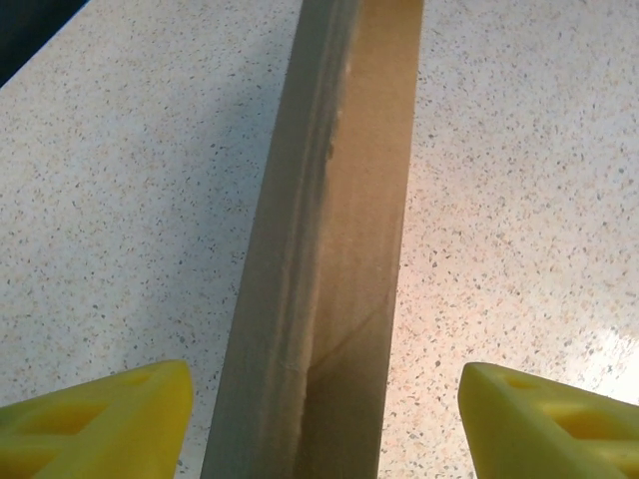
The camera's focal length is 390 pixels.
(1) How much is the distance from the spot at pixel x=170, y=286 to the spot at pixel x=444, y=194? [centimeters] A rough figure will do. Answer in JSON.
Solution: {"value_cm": 23}
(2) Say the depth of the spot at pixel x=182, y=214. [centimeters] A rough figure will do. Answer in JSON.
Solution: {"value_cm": 33}
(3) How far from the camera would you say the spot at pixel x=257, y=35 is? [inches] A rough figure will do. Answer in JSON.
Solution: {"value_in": 15}
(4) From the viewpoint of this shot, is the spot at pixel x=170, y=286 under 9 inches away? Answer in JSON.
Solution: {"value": false}
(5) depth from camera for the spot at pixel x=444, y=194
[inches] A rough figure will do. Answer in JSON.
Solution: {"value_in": 12}
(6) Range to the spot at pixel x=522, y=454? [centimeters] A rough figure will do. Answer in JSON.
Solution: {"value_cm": 7}
